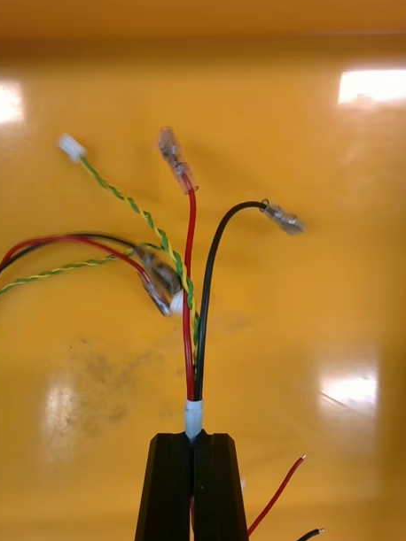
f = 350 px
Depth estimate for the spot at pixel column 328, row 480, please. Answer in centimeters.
~18.5 cm
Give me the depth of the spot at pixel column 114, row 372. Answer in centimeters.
~15.5 cm
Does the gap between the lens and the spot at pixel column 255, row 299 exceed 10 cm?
yes
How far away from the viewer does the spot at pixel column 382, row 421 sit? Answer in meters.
~0.173 m
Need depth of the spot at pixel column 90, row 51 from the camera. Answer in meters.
~0.115 m
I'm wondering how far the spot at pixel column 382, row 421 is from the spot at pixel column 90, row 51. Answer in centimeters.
~20.3 cm
